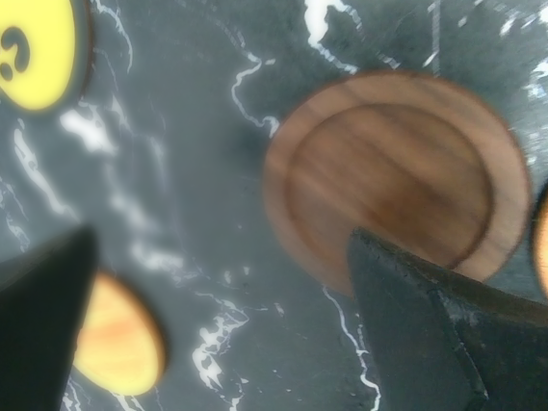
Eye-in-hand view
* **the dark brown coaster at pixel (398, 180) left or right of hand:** Right.
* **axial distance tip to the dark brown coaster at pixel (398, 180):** 12 mm.
